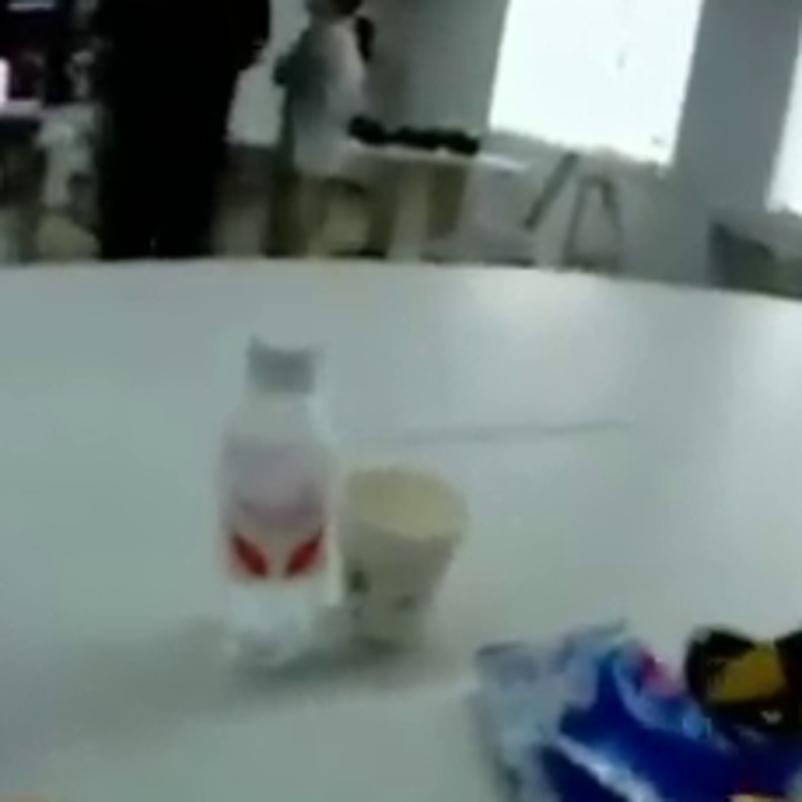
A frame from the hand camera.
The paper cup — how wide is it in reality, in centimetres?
5.5 cm.
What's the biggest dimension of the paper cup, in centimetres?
9.6 cm.
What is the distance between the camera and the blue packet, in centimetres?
32.5 cm.
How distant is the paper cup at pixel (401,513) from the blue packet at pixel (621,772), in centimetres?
17.8 cm.
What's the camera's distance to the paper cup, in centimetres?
40.2 cm.
